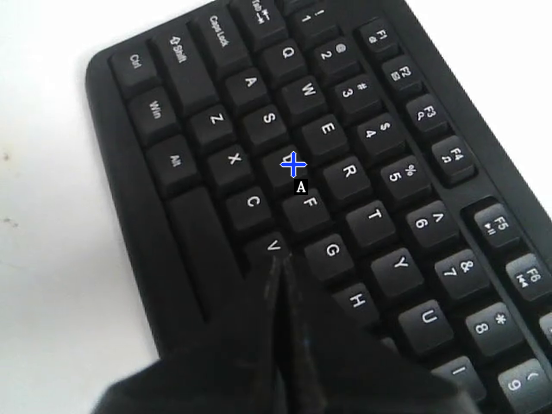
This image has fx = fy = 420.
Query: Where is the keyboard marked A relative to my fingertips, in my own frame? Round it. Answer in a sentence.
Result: Move 1 cm to the right, 3 cm up and 5 cm forward.
